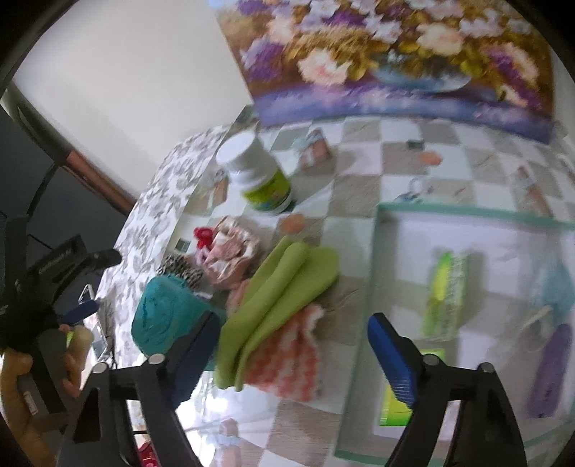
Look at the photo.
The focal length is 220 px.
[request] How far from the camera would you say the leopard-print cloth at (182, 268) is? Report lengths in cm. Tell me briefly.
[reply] Roughly 27.6 centimeters from the viewpoint.
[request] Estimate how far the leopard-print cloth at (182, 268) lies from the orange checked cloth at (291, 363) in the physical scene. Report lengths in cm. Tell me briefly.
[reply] Somewhere around 19.6 centimeters.
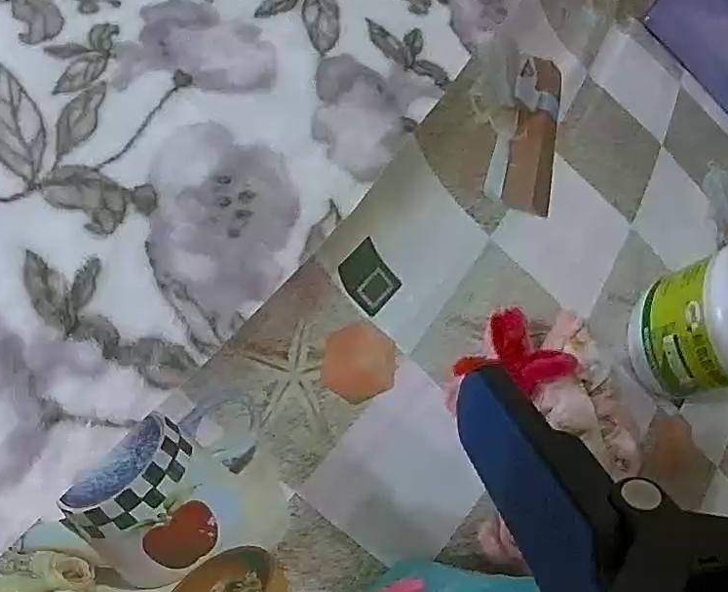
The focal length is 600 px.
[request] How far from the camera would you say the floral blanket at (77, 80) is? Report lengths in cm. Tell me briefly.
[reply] Roughly 21.9 centimeters from the viewpoint.
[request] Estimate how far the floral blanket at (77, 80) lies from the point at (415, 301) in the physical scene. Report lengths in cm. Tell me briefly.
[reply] Somewhere around 16.9 centimeters.
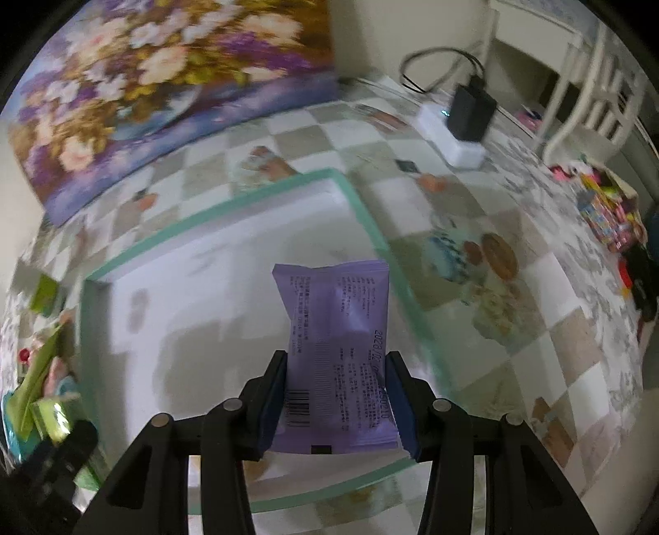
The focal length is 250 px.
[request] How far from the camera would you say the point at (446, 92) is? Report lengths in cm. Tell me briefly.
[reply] Roughly 35.1 centimeters from the viewpoint.
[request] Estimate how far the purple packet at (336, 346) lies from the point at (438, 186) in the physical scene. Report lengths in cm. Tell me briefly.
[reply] Somewhere around 21.3 centimeters.
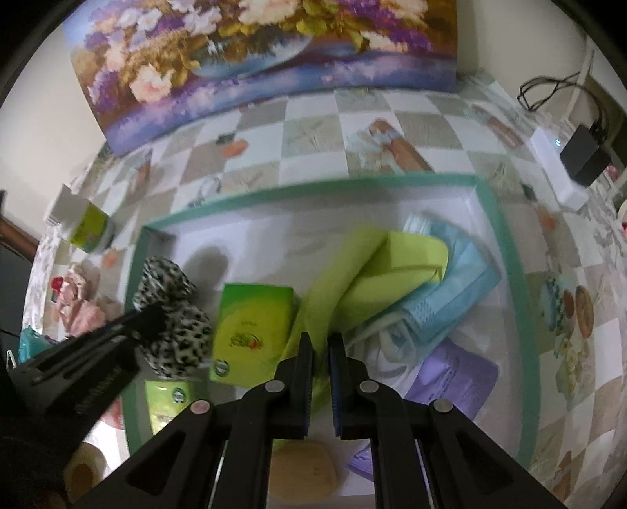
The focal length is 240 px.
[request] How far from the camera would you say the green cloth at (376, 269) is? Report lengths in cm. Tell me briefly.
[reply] Roughly 13.4 centimeters from the viewpoint.
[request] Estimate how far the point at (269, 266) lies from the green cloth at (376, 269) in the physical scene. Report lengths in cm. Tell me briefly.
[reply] Somewhere around 7.8 centimeters.
